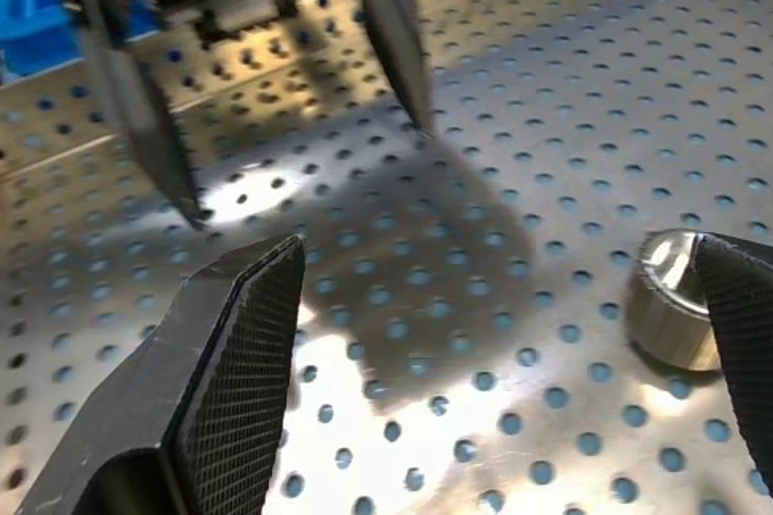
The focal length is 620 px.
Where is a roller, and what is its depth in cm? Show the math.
Position in the image: (673, 291)
Edge pixels: (658, 234), (677, 369)
Size in pixels = √((677 − 658)² + (369 − 234)²) = 136 px
Real size ≈ 3.7 cm
Depth = focal length × real size ÷ size in pixels = 620 × 3.7 ÷ 136 = 16.9 cm
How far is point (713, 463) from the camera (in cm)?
15.7
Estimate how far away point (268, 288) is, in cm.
8.3
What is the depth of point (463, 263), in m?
0.21
